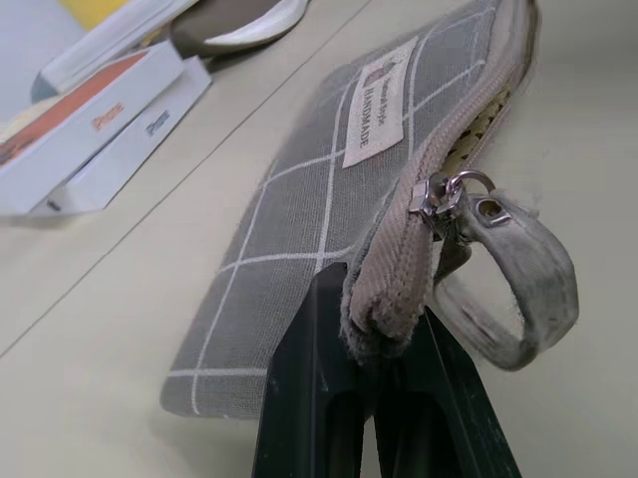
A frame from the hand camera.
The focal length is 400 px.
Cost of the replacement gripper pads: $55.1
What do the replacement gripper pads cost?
$55.1

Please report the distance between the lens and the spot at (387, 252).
Roughly 66 mm.

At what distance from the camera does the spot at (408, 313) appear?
Roughly 63 mm.

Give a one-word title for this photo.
Grasp

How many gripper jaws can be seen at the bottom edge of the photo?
There are two gripper jaws.

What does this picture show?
A black gripper holds the corner of a grey checked zip pouch on a pale surface, with white boxes and other items in the background.

